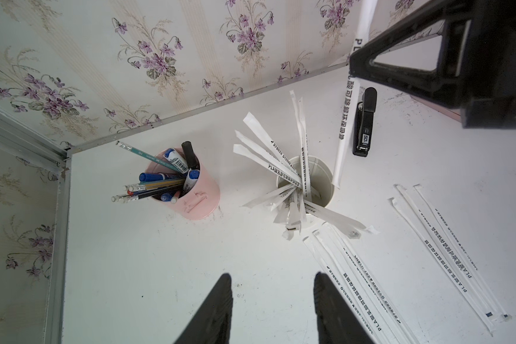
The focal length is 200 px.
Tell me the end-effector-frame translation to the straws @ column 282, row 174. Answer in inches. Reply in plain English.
The TCP reaches the straws @ column 282, row 174 after a tool-frame translation of 0.4 inches to the right, 2.2 inches down and 8.4 inches forward.
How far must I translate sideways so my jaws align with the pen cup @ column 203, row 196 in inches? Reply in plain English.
My estimate is 5.0 inches to the left.
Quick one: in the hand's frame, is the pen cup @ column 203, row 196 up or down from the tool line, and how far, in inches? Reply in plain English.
In the gripper's frame, the vertical correction needed to align with the pen cup @ column 203, row 196 is 4.1 inches down.
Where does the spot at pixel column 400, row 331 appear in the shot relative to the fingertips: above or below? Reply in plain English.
In the shot, the spot at pixel column 400, row 331 is below the fingertips.
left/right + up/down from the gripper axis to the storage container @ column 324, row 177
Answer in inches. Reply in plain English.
Shift 3.2 inches to the right and 3.0 inches down.
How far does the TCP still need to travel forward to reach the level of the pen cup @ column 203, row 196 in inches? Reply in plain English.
Still 8.9 inches.
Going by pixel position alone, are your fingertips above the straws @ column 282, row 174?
No.
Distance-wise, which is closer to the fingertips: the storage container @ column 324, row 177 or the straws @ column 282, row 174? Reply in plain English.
Closer one's the straws.
